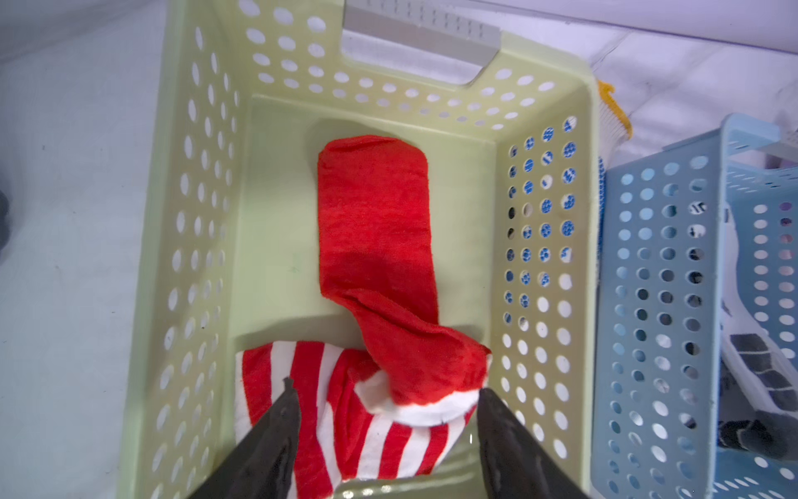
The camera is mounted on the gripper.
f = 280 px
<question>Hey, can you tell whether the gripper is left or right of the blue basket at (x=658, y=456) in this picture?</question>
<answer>Left.</answer>
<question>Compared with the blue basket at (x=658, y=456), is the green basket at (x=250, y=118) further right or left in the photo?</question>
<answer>Left.</answer>
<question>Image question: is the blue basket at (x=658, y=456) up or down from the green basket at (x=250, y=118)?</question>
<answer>Down.</answer>
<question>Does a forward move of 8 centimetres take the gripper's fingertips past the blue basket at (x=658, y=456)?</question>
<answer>Yes.</answer>
